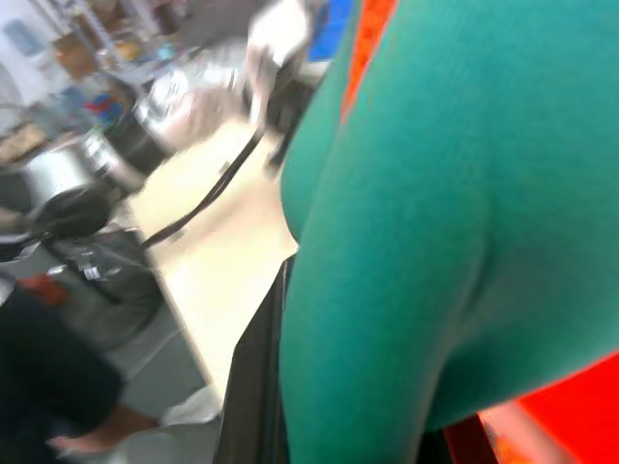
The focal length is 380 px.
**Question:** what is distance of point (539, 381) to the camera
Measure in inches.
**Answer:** About 2.5 inches.

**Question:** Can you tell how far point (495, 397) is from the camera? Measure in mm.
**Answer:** About 63 millimetres.

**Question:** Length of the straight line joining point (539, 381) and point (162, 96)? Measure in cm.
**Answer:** About 35.0 centimetres.

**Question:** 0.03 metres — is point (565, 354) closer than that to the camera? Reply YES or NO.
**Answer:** NO.

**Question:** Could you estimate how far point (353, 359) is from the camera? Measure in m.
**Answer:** About 0.055 metres.

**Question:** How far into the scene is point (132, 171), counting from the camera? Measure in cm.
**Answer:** About 35.0 centimetres.

